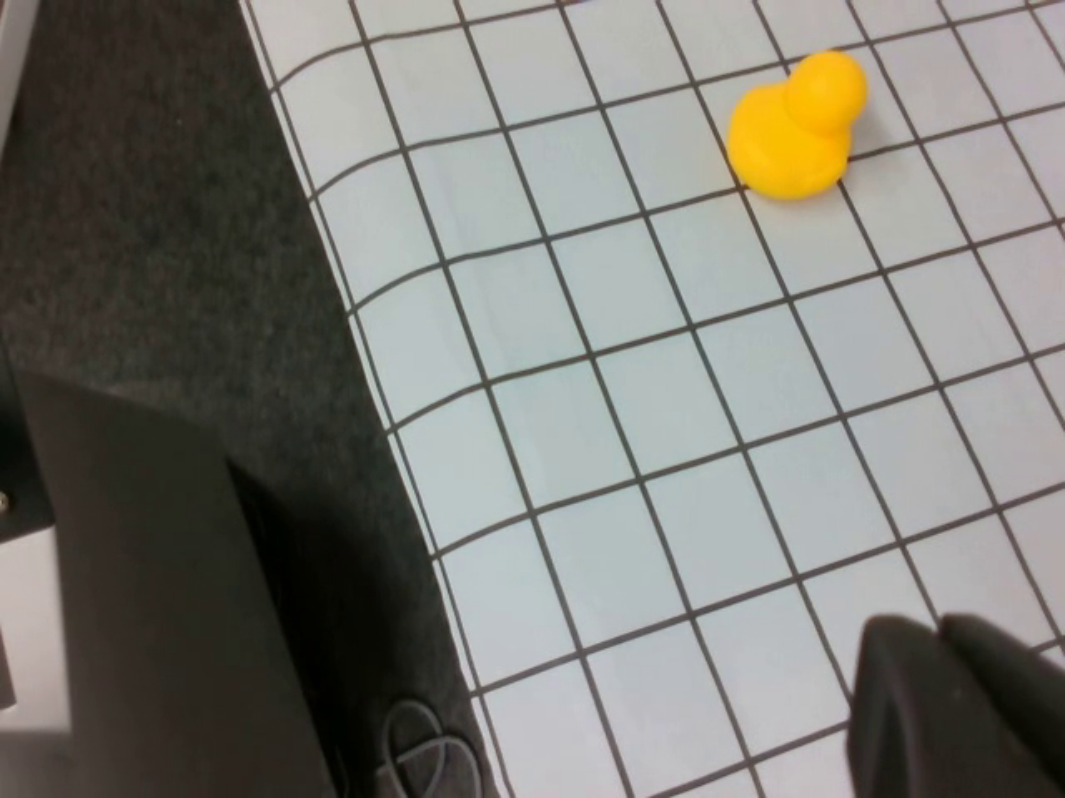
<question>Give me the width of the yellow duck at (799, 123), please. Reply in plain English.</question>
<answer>The width across the yellow duck at (799, 123) works out to 0.044 metres.</answer>
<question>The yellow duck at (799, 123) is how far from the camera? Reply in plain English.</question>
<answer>By my estimate, the yellow duck at (799, 123) is 0.376 metres from the camera.</answer>
